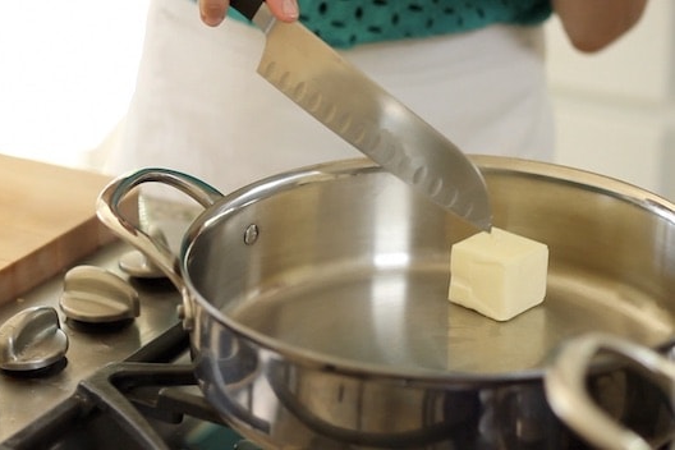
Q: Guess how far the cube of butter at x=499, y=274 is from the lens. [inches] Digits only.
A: 41.0
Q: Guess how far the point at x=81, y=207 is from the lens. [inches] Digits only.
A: 47.6
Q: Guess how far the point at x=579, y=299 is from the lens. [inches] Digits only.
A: 42.7
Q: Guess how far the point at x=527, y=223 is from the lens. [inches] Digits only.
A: 43.9
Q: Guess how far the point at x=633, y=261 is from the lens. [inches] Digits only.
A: 42.0
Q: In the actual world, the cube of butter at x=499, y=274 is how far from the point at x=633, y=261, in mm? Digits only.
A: 84
